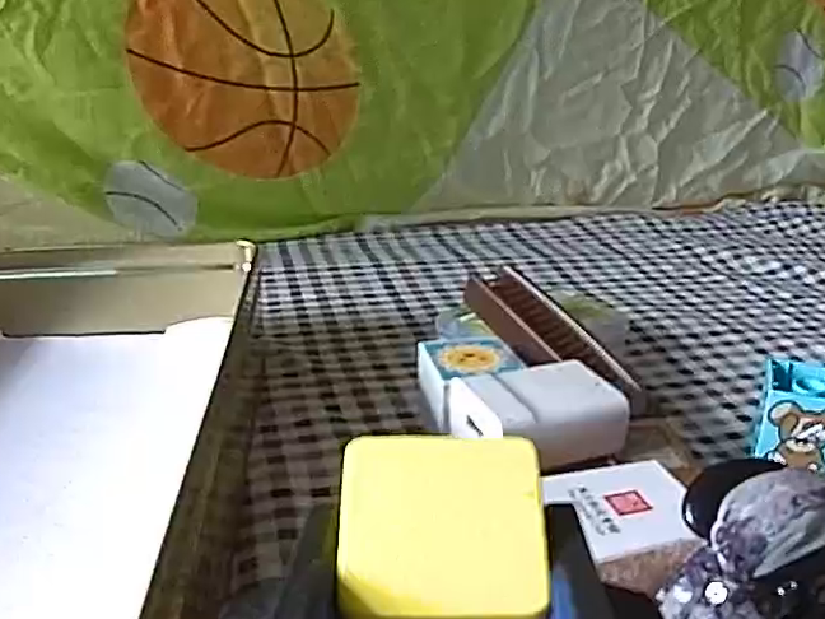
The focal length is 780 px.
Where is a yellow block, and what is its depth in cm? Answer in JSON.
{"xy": [444, 526], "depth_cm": 10.5}
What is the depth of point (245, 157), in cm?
49.3
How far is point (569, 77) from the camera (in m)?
0.55
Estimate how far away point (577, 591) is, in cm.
9.4
